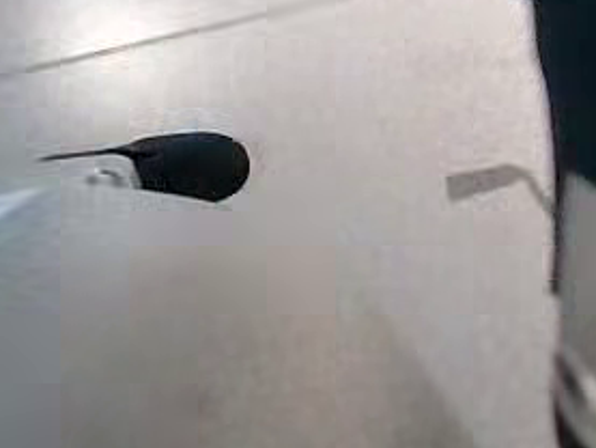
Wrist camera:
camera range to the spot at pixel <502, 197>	63.7 centimeters
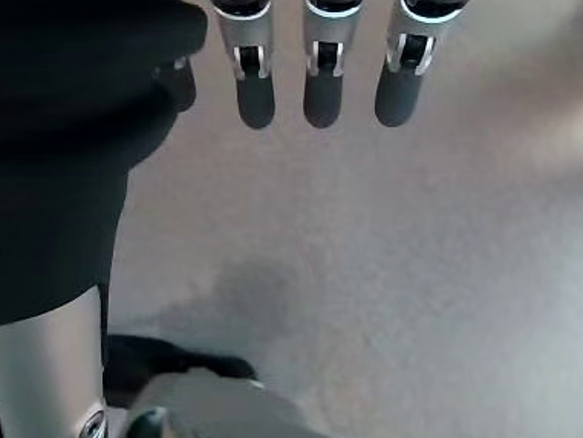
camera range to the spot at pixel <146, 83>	7.1 centimeters
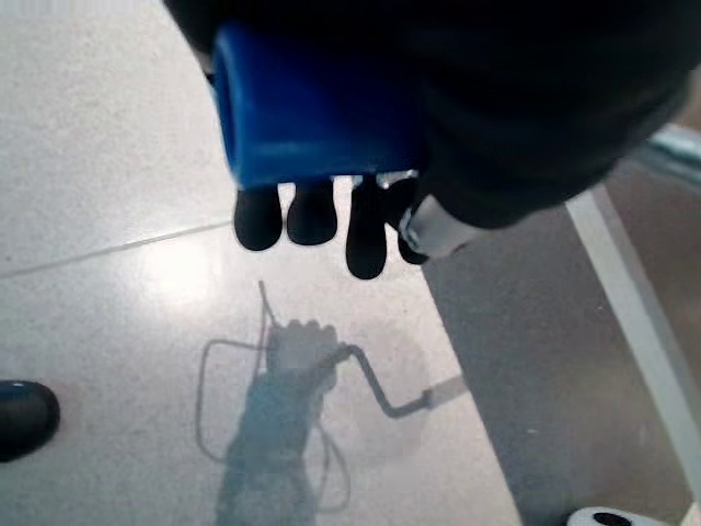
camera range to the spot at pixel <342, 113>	7.5 centimeters
